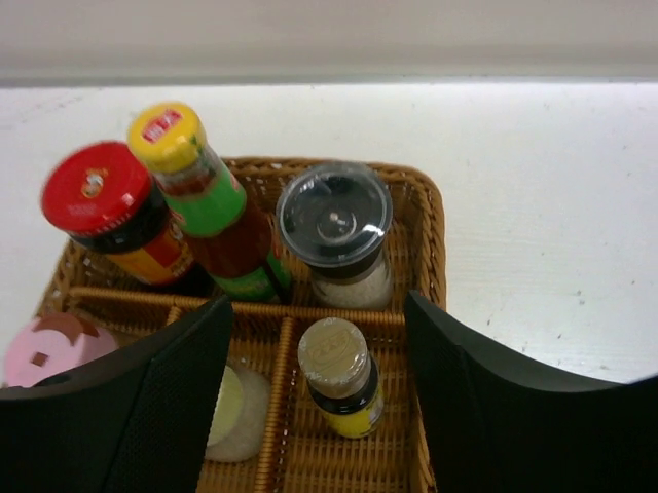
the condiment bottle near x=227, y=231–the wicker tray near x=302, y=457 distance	17.0 centimetres
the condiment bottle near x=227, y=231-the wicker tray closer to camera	The condiment bottle
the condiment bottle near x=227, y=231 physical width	4.0 centimetres
